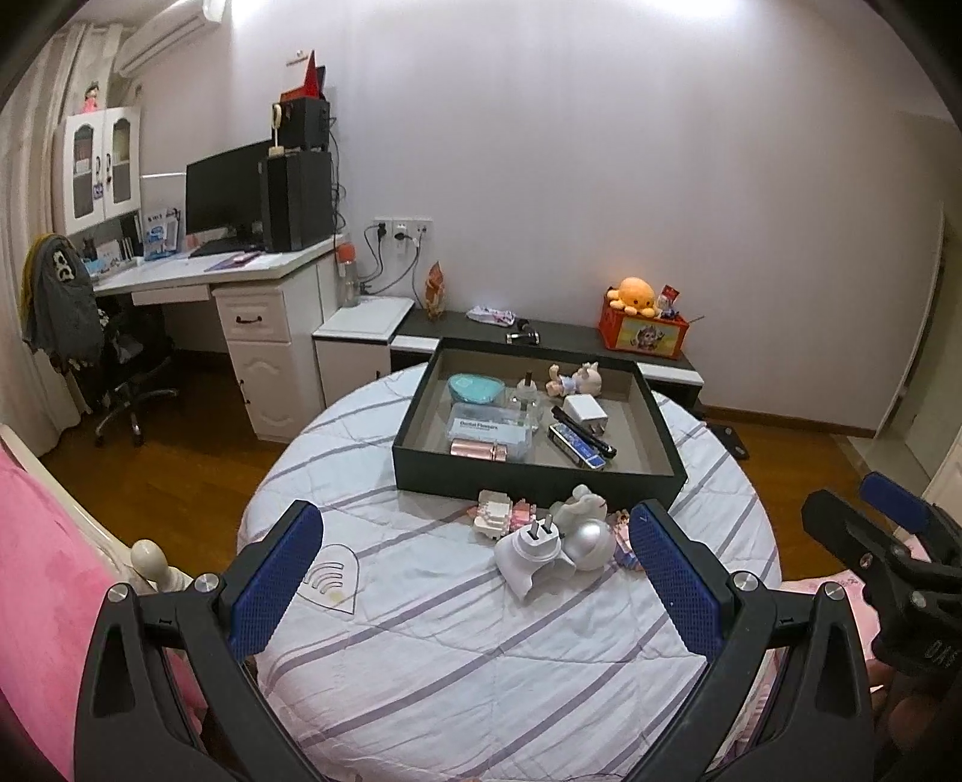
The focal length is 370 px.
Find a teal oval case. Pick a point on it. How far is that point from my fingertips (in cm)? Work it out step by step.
Where the fingertips would meet: pixel (471, 492), depth ≈ 13.1 cm
Teal oval case: pixel (475, 389), depth ≈ 44.2 cm
Ahead = object depth − fingertip depth = 44.2 − 13.1 = 31.1 cm
Right of the fingertips ≈ 0.5 cm
Down from the fingertips ≈ -4.3 cm
Distance = √(ahead² + right² + down²) = √(31.1² + 0.5² + (-4.3)²) = 31.4 cm
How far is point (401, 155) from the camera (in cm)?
121.6
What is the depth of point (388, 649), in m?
0.21
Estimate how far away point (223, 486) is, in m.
1.14
